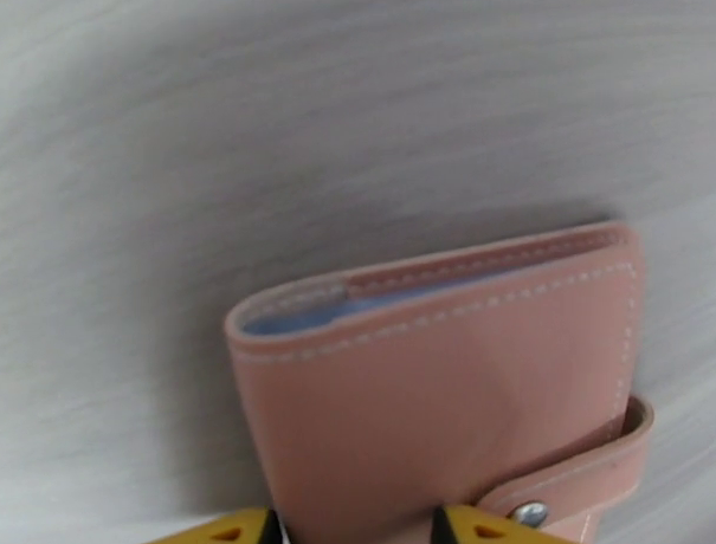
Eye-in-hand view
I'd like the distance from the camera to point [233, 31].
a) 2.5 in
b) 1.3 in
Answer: a) 2.5 in
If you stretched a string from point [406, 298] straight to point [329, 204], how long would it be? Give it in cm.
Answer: 1.9 cm.
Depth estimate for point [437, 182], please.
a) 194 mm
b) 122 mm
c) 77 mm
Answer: c) 77 mm
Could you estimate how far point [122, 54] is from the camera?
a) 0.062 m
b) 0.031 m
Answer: a) 0.062 m
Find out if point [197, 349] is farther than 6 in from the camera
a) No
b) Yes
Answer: a) No
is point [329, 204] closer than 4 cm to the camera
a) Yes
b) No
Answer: b) No
